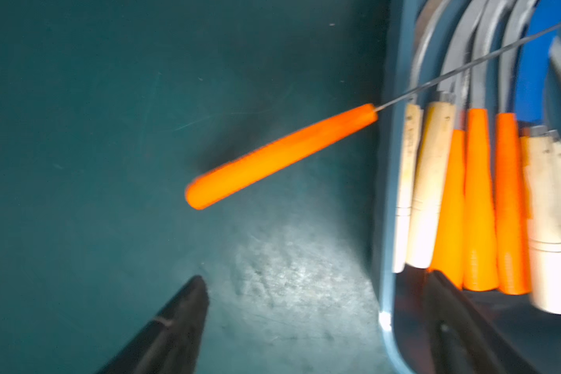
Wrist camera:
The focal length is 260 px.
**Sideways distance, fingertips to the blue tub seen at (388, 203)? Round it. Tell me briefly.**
Close to 5 cm right.

